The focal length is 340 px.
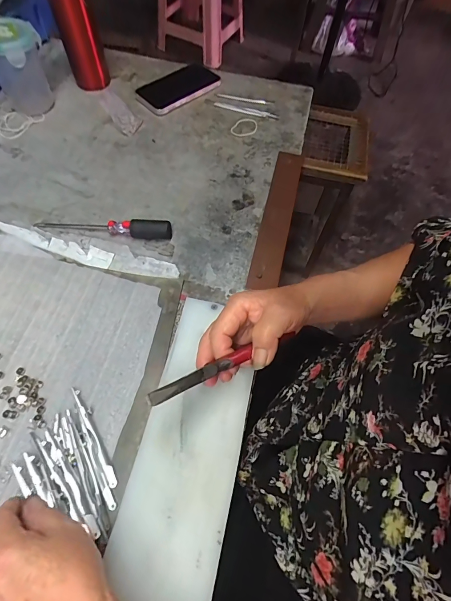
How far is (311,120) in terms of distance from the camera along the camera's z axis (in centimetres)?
89.4

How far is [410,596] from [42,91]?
2.454ft

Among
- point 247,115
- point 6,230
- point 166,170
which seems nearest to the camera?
point 6,230

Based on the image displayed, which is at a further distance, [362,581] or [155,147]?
[155,147]

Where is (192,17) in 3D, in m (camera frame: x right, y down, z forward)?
(-0.202, -1.748, 2.074)

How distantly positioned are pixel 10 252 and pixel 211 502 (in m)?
0.38

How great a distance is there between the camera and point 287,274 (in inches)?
47.72

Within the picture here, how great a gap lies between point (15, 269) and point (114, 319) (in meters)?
0.14

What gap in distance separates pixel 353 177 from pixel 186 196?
0.48 metres

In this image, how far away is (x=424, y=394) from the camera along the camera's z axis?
0.22m

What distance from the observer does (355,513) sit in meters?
0.25

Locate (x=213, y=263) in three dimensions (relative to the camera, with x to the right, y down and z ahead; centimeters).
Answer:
(-1.5, -4.8, 43.5)

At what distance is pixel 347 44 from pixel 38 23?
5.023 feet

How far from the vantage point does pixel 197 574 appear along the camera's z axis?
278 millimetres

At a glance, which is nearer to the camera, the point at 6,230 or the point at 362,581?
the point at 362,581

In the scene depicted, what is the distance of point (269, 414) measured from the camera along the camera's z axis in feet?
1.36

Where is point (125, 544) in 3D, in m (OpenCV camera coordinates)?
(-0.085, 0.207, 0.285)

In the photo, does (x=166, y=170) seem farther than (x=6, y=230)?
Yes

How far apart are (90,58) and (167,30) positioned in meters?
1.48

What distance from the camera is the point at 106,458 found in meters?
0.32

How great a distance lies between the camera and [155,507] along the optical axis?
0.30 metres

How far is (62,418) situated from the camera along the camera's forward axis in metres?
0.33

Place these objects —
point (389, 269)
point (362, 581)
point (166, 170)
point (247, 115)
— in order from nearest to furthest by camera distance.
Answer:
point (362, 581) < point (389, 269) < point (166, 170) < point (247, 115)
